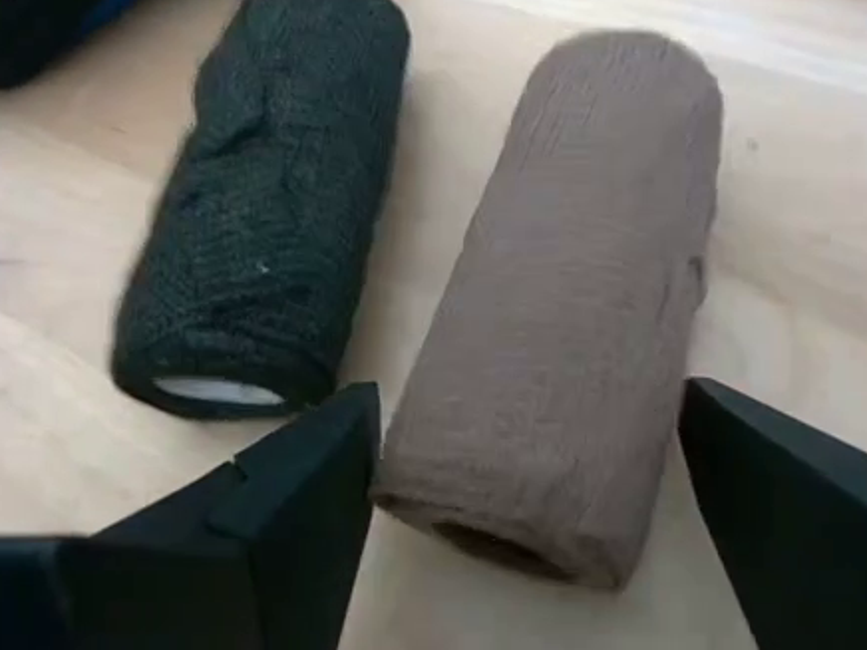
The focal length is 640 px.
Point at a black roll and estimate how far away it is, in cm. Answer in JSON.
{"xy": [269, 193], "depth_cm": 11.7}
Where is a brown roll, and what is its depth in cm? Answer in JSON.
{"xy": [563, 293], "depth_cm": 9.0}
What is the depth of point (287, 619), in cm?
6.7
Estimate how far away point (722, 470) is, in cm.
9.0
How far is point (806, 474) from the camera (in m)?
0.07
